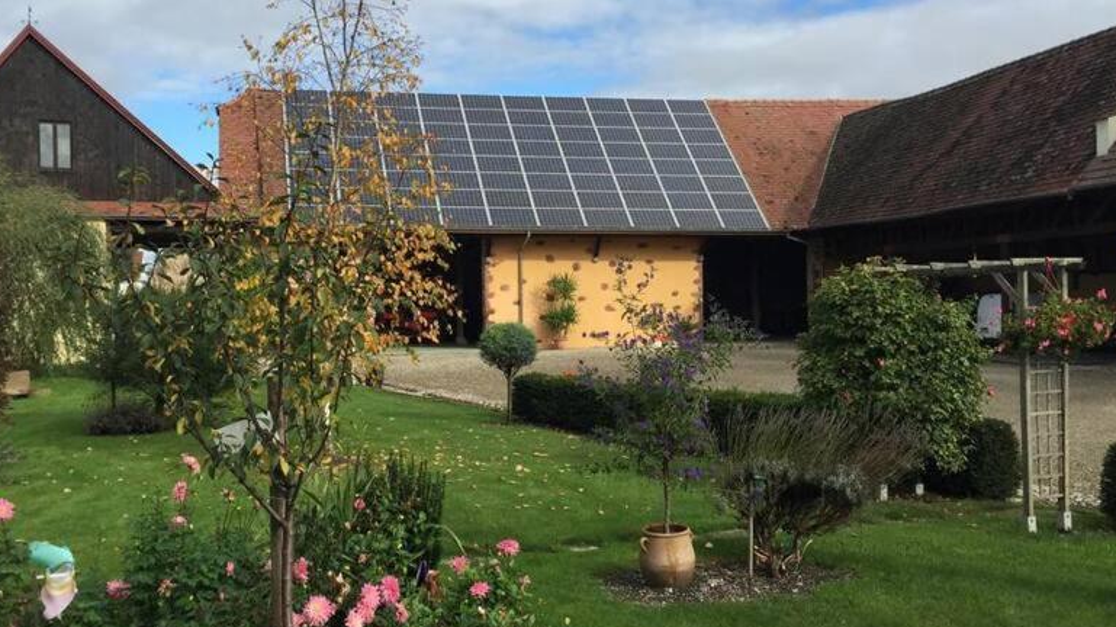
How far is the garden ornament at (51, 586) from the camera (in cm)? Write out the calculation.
Opposite edges: (41, 541), (60, 618)
Real size: about 29.1 cm
Size in the image = sqrt((60 - 41)^2 + (618 - 541)^2) = 79 px
Focal length: about 1040 px
Distance from the camera = focal length * real size / size in the image = 1040 * 29.1 / 79 = 383.1 cm
